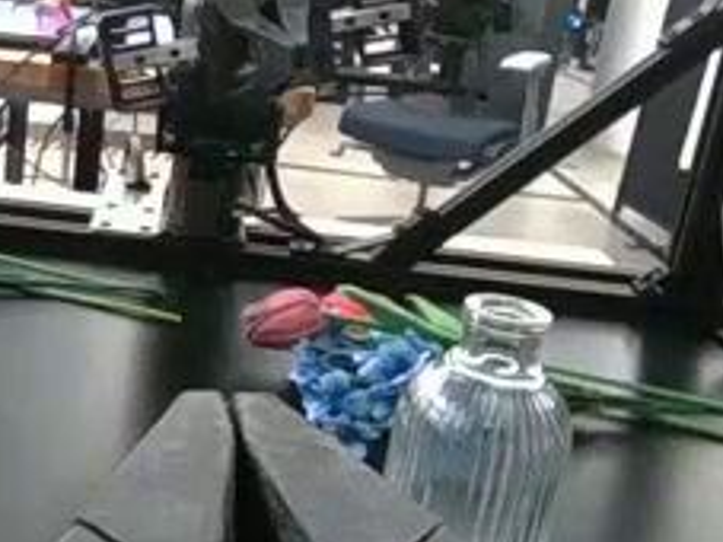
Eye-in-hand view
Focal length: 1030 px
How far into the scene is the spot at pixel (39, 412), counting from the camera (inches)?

The spot at pixel (39, 412) sits about 19.9 inches away.

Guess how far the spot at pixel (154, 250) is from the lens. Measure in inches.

29.1 inches or so.

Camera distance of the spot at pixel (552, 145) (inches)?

Maybe 30.1 inches.

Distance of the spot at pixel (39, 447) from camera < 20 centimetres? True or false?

False.

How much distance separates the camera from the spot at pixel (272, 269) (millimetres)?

Looks like 754 millimetres.

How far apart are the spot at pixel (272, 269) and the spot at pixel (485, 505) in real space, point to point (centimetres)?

40.5 centimetres

